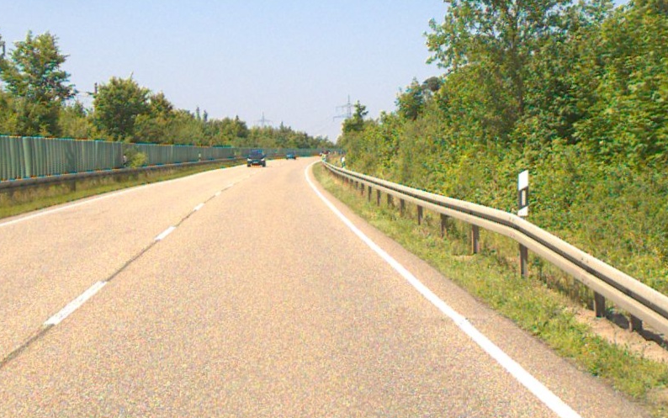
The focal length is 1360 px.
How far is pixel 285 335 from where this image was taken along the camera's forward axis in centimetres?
1170

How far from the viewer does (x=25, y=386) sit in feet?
29.2

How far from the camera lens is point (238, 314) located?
13.2 m

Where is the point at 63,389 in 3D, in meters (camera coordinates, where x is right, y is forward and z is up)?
(-1.76, 8.84, -1.12)

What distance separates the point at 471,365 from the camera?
33.3 feet

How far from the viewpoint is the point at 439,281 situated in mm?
16766

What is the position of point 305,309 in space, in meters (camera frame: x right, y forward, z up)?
(-0.28, 13.62, -0.96)

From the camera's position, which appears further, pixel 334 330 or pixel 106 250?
pixel 106 250

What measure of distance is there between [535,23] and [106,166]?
88.9 ft

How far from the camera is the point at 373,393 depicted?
8.94m

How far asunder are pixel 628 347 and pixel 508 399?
2.62 m

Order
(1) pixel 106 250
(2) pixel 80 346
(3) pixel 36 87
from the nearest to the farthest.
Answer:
1. (2) pixel 80 346
2. (1) pixel 106 250
3. (3) pixel 36 87

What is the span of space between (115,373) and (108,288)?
5951mm

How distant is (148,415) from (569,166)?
66.3 ft

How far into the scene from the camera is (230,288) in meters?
15.5

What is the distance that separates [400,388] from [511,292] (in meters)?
6.59

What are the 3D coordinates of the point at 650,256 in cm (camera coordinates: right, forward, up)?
(439, 1907, -63)

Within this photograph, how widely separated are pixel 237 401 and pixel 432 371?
6.35 ft

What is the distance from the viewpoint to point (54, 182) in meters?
44.2

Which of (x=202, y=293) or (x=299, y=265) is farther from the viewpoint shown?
(x=299, y=265)

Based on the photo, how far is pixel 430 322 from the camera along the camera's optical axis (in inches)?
502

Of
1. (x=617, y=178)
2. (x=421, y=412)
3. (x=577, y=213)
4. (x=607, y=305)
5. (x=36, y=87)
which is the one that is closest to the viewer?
(x=421, y=412)

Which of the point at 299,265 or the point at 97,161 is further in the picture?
the point at 97,161
